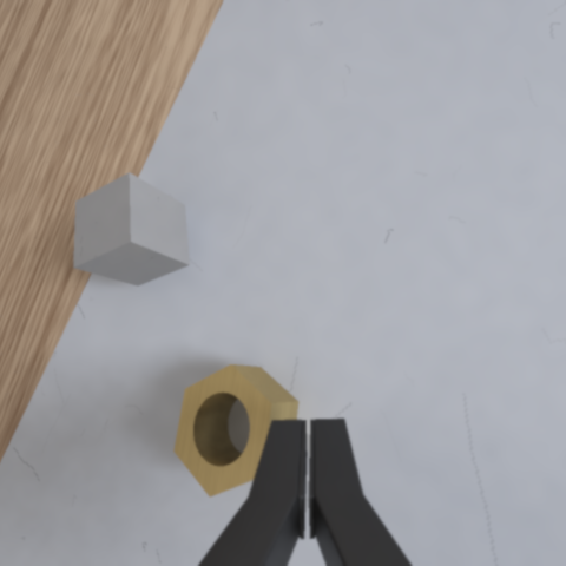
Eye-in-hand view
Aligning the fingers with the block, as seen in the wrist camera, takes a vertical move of 4.7 cm up.
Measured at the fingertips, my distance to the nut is 5.9 cm.
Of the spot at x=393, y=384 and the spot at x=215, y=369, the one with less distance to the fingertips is the spot at x=393, y=384.
